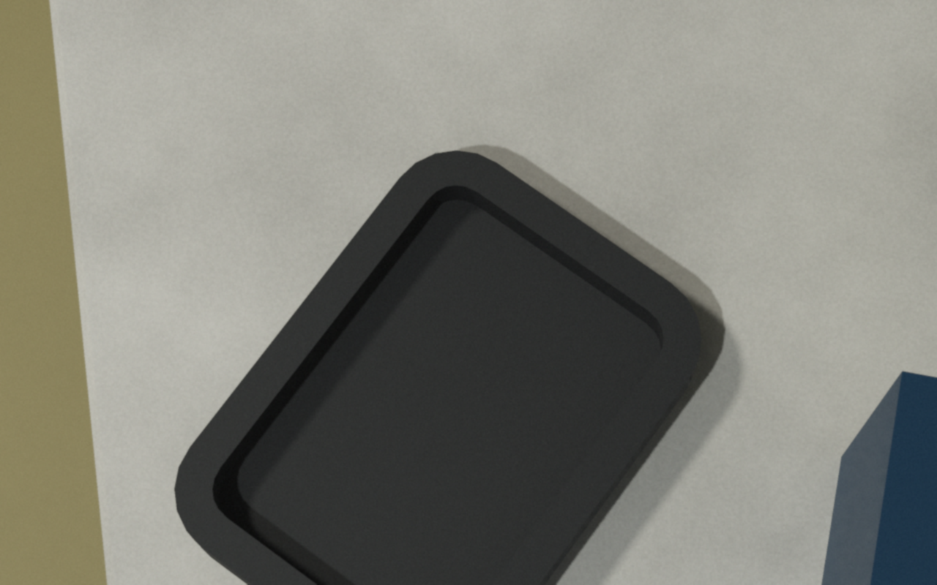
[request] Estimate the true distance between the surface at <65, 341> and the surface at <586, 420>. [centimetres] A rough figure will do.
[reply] Roughly 68 cm.
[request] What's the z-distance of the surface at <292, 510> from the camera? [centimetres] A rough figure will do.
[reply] Roughly 45 cm.
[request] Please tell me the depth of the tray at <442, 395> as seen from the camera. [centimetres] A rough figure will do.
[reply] Roughly 46 cm.
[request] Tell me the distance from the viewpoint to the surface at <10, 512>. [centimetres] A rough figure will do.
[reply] Roughly 108 cm.
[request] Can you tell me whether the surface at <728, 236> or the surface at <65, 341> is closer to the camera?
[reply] The surface at <728, 236>.
